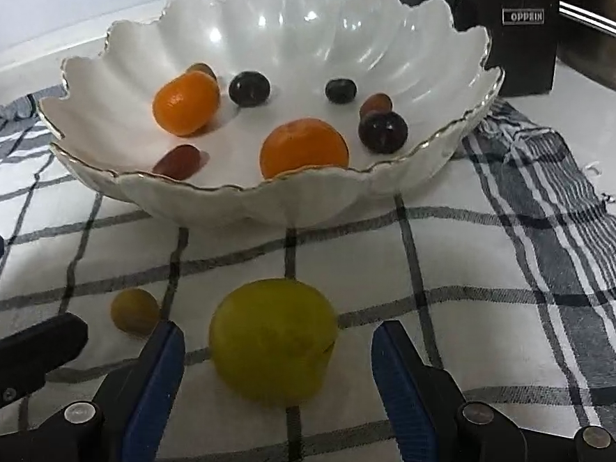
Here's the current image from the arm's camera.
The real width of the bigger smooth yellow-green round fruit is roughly 1.7 inches.
